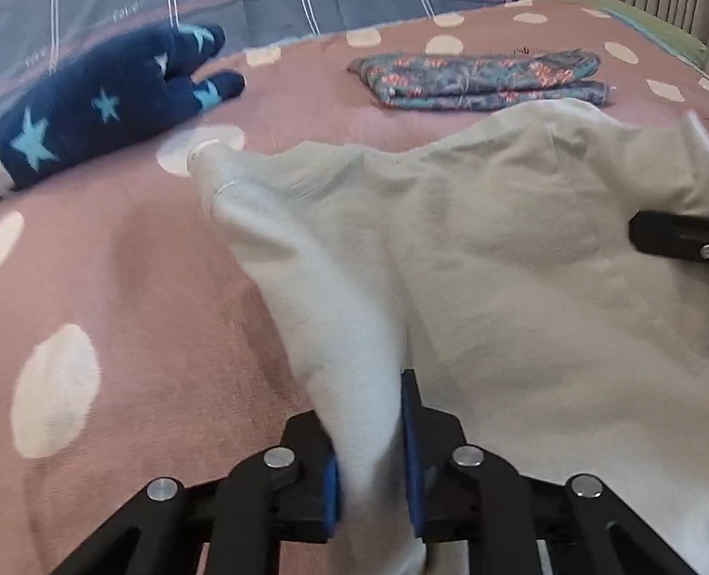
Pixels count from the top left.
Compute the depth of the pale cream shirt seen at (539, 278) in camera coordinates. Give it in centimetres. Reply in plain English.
Relative to the camera, the pale cream shirt seen at (539, 278) sits at a depth of 15.1 cm.
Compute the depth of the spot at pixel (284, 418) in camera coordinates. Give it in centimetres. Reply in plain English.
Relative to the camera, the spot at pixel (284, 418) sits at a depth of 13.8 cm.
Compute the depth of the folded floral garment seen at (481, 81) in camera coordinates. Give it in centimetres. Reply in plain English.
Relative to the camera, the folded floral garment seen at (481, 81) sits at a depth of 27.3 cm.
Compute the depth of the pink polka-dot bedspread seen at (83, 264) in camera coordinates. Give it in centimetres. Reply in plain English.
Relative to the camera, the pink polka-dot bedspread seen at (83, 264) sits at a depth of 19.5 cm.
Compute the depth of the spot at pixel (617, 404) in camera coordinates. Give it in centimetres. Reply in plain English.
Relative to the camera, the spot at pixel (617, 404) sits at a depth of 11.5 cm.
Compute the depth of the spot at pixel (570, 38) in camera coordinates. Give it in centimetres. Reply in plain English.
Relative to the camera, the spot at pixel (570, 38) sits at a depth of 49.9 cm.
